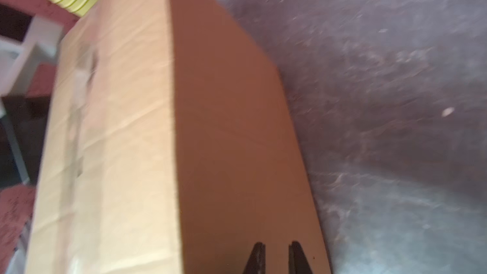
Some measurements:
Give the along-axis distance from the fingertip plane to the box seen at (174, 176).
0.3 inches
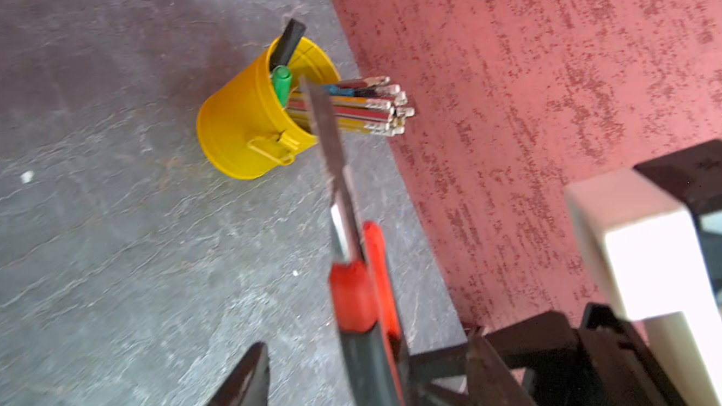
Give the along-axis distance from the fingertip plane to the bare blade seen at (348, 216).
0.9 inches
